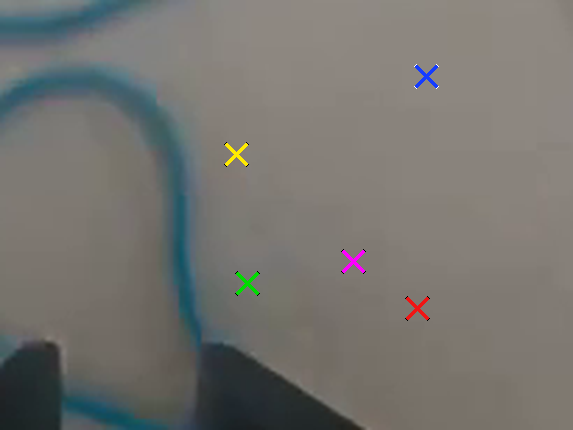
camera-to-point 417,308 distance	5.0 inches
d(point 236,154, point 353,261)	0.8 inches
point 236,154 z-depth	4.7 inches
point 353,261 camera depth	4.9 inches
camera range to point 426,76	4.9 inches
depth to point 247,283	4.8 inches
